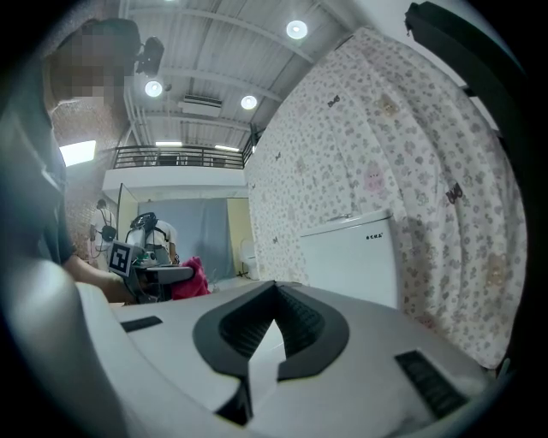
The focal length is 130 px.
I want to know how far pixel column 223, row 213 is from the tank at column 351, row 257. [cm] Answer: 259.9 centimeters
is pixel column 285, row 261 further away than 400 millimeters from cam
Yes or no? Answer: Yes
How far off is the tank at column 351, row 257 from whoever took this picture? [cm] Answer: 36.0 centimeters
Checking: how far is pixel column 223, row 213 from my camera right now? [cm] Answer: 258.6 centimeters
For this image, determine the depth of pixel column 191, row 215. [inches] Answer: 90.1 inches
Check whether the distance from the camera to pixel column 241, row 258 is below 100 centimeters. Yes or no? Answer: No
